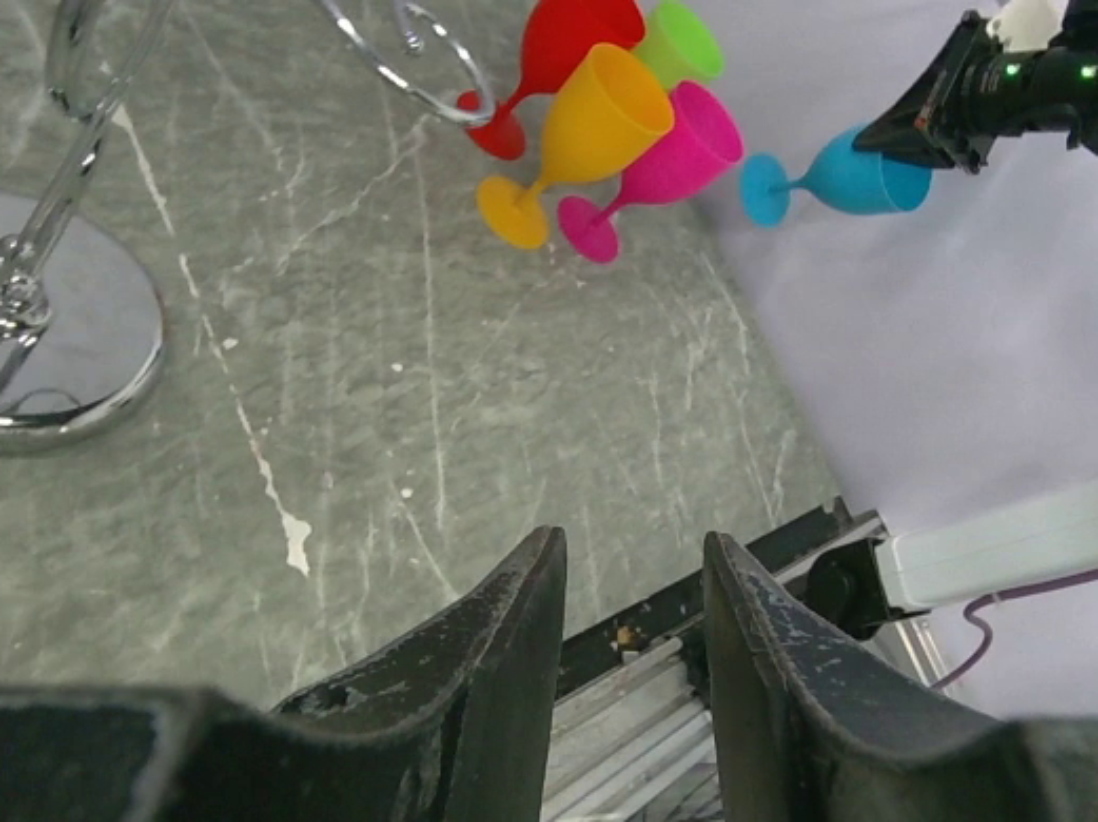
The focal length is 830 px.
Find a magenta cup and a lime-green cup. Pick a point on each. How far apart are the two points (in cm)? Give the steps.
Magenta cup: at (700, 148), depth ≈ 66.8 cm
Lime-green cup: at (677, 49), depth ≈ 70.9 cm
Difference across the image ≈ 10.2 cm
Depth difference = 70.9 − 66.8 = 4.1 cm
Distance = √(difference across the image² + depth difference²) = √(10.2² + 4.1²) = 11.0 cm
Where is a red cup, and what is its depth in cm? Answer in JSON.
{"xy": [589, 11], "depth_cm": 65.4}
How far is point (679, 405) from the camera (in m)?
0.781
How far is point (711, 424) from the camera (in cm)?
80.4
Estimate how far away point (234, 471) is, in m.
0.473
